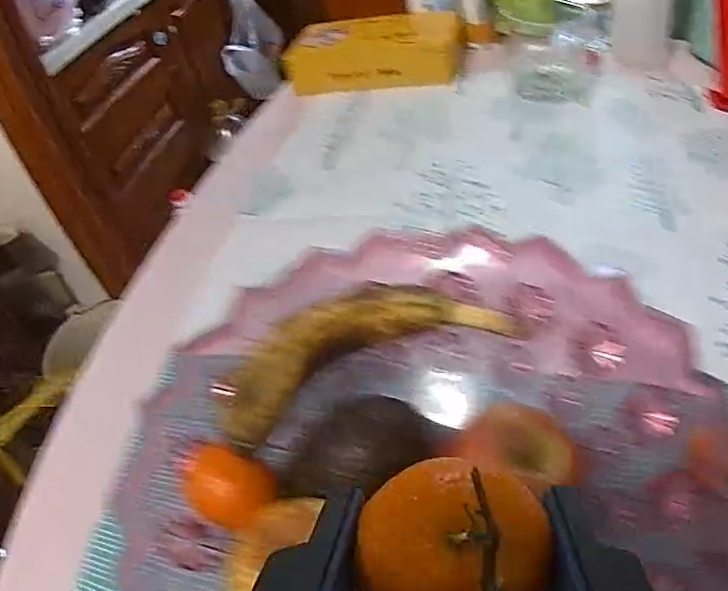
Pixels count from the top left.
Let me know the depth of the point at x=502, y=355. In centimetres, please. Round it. about 30 cm
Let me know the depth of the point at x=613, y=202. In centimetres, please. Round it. about 41 cm
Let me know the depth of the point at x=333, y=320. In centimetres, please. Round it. about 28 cm
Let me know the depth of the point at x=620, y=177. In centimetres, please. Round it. about 42 cm
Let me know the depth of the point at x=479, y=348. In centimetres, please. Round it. about 31 cm
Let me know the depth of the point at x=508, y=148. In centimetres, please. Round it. about 47 cm
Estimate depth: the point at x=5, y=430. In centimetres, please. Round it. about 110 cm
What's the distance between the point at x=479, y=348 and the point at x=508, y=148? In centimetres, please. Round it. about 24 cm
